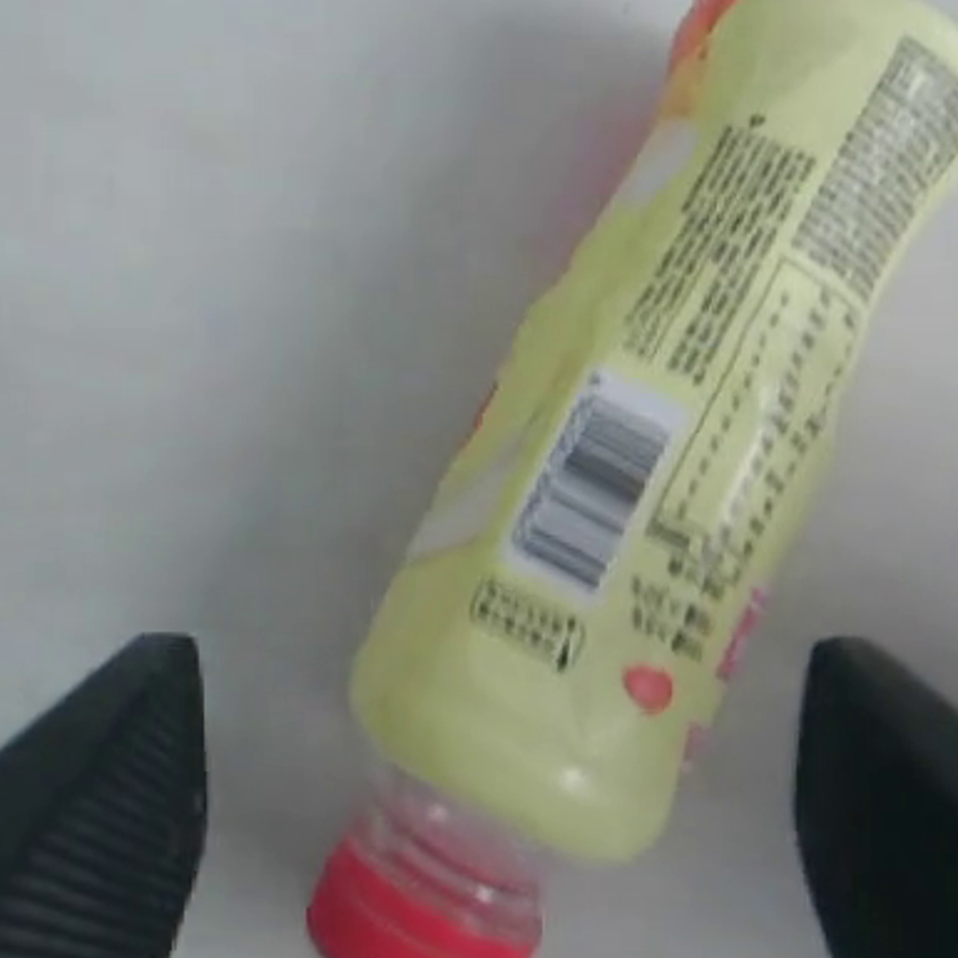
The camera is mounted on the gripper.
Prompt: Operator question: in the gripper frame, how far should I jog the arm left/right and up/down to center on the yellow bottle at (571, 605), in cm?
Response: 1.2 right / 3.6 down

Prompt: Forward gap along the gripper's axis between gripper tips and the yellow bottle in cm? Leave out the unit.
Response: 8.3

